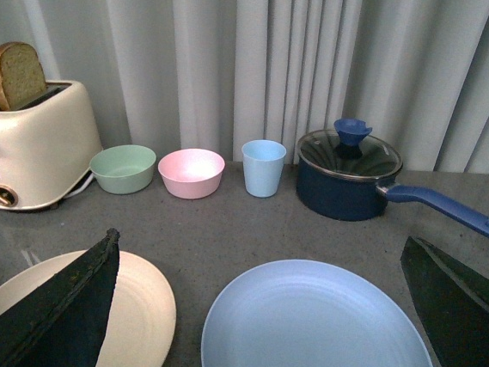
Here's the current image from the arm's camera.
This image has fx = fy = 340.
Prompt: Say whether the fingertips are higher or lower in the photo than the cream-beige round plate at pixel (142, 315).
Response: Higher

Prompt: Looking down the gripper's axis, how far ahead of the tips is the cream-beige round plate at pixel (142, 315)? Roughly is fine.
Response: 17cm

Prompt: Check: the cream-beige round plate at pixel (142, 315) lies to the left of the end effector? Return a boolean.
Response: True

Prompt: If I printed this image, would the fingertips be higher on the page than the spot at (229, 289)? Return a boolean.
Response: True

